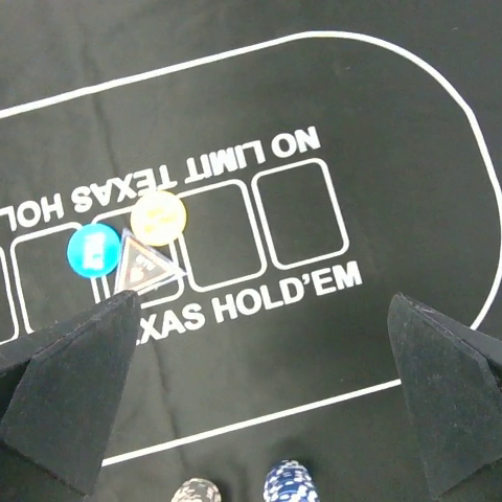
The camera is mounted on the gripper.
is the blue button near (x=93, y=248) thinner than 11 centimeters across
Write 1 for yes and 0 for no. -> 1
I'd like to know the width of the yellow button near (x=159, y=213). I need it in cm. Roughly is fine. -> 5 centimeters
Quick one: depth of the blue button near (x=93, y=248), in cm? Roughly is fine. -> 38 centimeters
